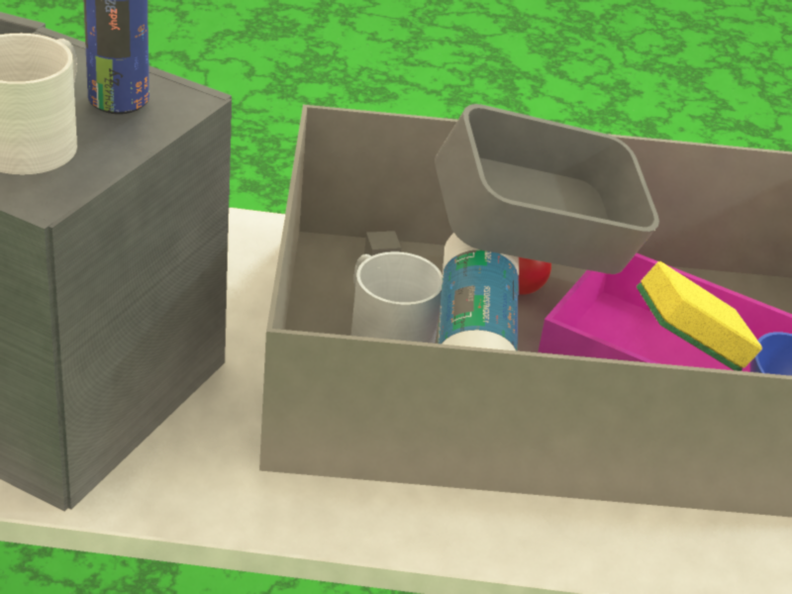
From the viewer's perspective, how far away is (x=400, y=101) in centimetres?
321.6

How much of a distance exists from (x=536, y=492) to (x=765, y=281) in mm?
482

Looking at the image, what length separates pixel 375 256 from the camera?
142.8cm

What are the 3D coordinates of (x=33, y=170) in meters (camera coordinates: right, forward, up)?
(-0.292, 1.118, 0.102)

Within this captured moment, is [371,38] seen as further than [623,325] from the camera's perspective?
Yes

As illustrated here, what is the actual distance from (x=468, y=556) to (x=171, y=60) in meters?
2.24

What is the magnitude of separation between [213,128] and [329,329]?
0.33 meters

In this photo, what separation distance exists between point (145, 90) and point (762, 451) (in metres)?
0.65

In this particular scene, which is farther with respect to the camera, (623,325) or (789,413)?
(623,325)

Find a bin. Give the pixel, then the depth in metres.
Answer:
[547, 180], 1.479 metres

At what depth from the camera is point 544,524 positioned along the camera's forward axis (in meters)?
1.29

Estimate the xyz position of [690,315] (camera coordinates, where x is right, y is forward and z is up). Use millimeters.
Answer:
(273, 1285, -17)

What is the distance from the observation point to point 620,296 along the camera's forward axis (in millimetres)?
1573

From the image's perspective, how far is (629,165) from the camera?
1.46 meters

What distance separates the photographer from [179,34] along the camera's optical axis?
3376 mm

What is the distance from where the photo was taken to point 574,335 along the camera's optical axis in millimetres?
1419

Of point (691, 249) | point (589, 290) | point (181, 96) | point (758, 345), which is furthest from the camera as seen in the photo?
point (691, 249)

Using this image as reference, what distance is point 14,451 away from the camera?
123.9 centimetres
